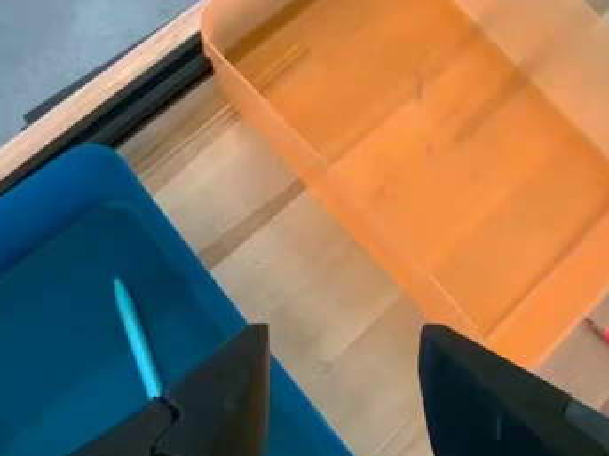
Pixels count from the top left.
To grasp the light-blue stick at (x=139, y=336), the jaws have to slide left.
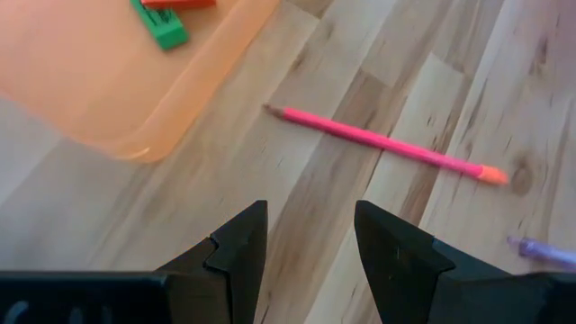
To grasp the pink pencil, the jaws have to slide right.
